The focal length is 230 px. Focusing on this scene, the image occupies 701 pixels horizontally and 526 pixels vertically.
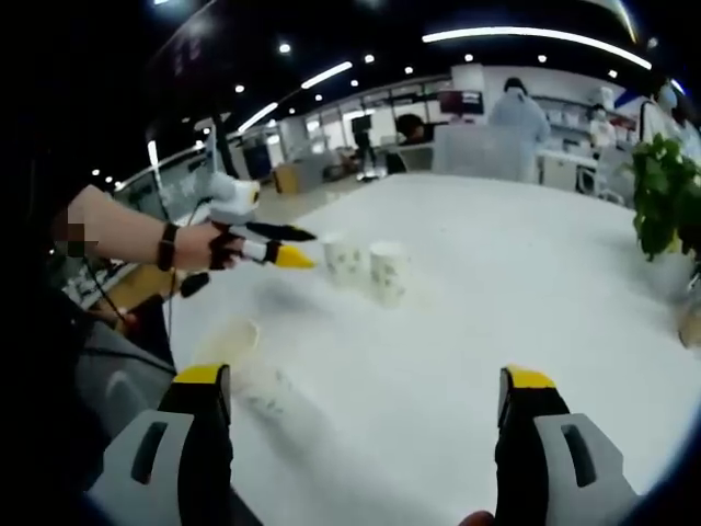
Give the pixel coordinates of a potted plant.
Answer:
(663, 192)

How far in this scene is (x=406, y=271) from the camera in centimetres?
32.1

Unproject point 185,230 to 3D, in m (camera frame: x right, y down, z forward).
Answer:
(-0.253, -0.051, 0.258)

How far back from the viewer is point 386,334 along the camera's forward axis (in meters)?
0.290

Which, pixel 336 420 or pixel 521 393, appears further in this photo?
pixel 336 420

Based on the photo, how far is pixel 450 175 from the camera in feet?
3.311

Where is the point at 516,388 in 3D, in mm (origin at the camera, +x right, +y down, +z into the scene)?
(65, 51, 72)

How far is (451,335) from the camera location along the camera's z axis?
265 millimetres

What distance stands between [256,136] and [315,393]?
20.067 feet

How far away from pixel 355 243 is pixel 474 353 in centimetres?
36.7

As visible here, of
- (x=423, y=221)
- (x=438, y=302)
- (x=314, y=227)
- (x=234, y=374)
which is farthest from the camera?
(x=314, y=227)

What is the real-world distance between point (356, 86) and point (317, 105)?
111.3cm

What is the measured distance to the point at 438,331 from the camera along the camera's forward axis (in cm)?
27.6

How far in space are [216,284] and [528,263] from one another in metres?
0.688

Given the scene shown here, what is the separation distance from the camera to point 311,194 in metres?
4.767

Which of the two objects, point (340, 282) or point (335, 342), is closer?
point (335, 342)

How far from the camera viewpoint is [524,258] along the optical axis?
36.5cm

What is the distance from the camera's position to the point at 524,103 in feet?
4.398
